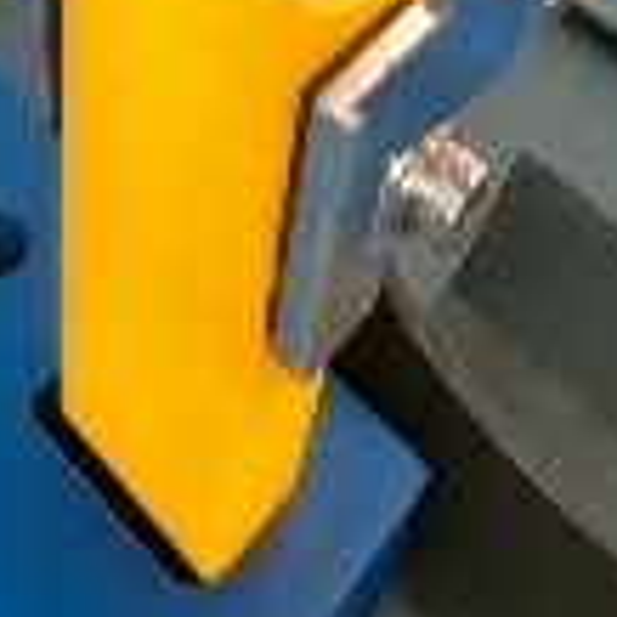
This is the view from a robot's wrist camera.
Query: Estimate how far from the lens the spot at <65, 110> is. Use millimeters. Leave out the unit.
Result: 142
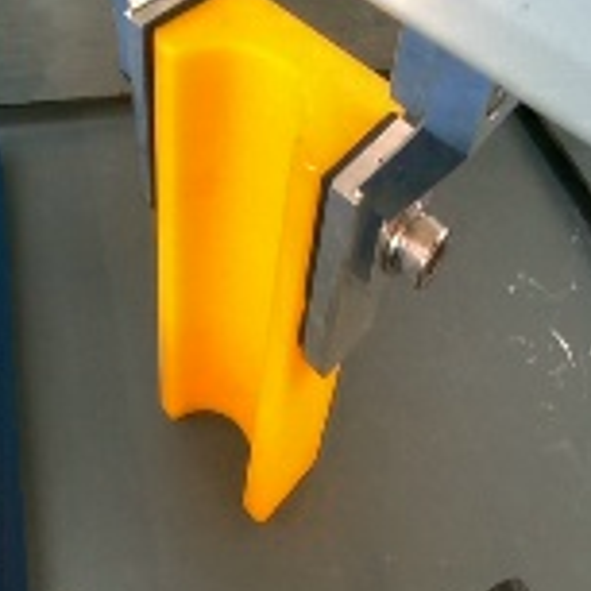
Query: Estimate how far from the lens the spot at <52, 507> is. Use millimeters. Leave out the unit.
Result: 172
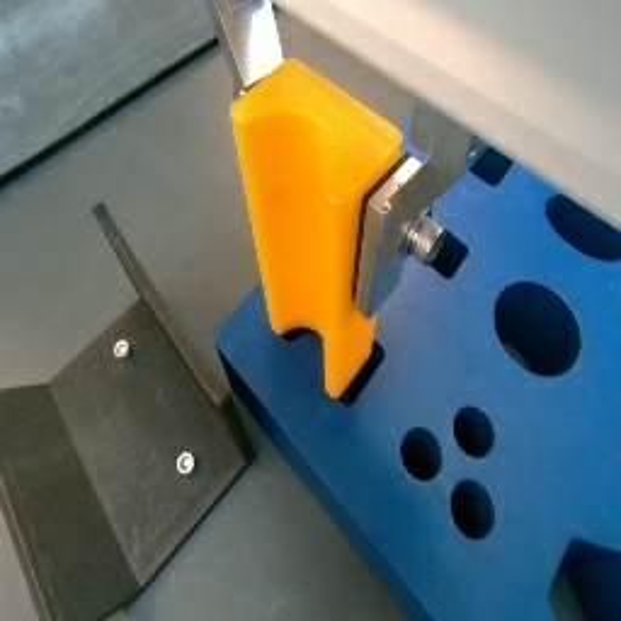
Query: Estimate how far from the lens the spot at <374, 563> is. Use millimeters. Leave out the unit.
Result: 177
